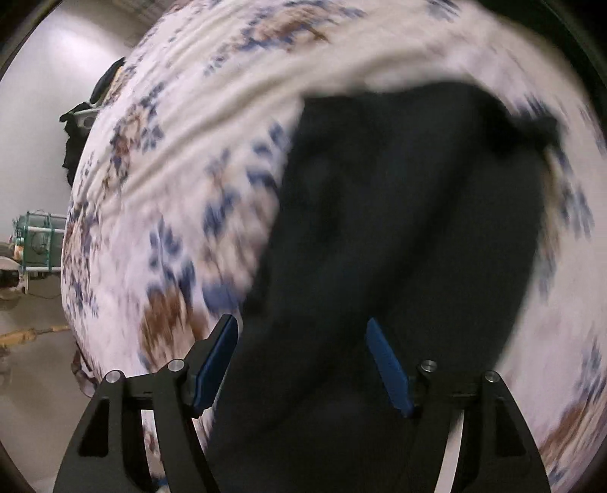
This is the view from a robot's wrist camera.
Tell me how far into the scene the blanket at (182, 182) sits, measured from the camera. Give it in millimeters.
about 240 mm
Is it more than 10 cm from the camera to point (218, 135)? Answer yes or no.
yes
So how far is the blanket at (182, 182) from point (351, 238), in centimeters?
about 20.5 cm
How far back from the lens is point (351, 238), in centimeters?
about 17.9 cm
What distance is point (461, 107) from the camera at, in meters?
about 0.145 m
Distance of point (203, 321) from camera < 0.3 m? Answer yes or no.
yes
